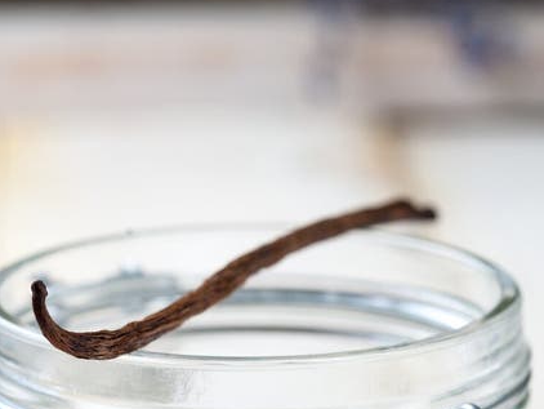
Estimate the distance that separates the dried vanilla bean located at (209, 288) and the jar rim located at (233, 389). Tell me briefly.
Around 2.6 centimetres.
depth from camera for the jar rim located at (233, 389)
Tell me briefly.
The jar rim located at (233, 389) sits about 42.4 centimetres away.
